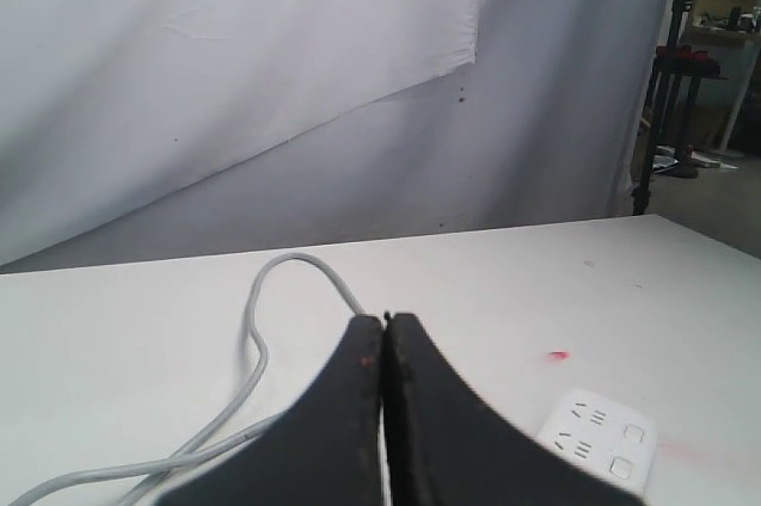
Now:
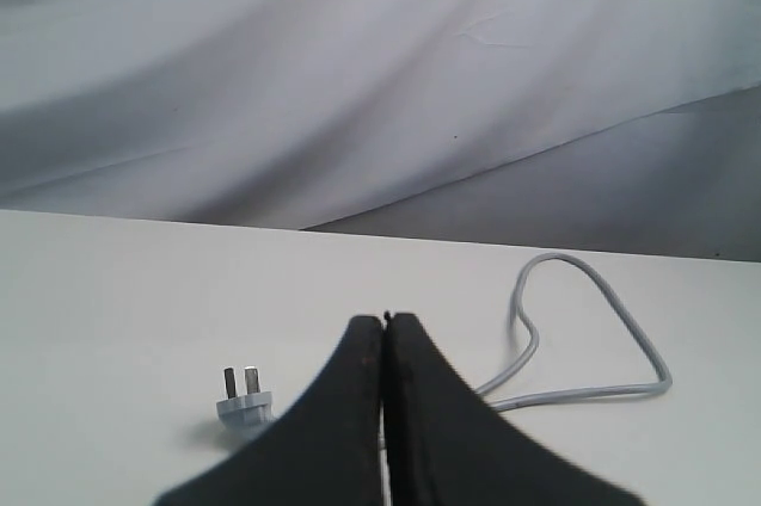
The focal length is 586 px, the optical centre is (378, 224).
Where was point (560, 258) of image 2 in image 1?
[296, 257]
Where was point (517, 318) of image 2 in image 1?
[249, 334]
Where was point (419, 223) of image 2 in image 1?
[150, 238]
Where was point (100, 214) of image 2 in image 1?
out of view
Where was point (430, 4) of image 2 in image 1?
out of view
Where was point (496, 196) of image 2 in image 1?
[232, 198]
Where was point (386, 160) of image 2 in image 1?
[96, 173]
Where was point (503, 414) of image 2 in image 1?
[233, 452]
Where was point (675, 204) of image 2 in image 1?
[401, 185]
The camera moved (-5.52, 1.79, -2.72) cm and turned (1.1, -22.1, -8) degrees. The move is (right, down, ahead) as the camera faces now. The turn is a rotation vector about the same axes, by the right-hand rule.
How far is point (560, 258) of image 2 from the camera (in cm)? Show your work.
Same point in image 1: (296, 257)
Lens distortion: small
With the camera's turn undone = (296, 257) rotated by (-1.1, 22.1, 8) degrees = (520, 273)
Parallax in x = 520 − 560 = -40 px
Pixels from centre = 520 − 378 = 142 px
Depth = (focal length × move right − pixels from centre × move ahead) / parallax = (586 × (-5.52) − 142 × (-2.72)) / (-40) = (-3234.72 − (-386.24)) / (-40) = -2848.48 / (-40) = 71.2 cm
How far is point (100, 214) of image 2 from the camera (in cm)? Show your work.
Same point in image 1: out of view, so can't triangulate
Depth ≈ 92.4 cm
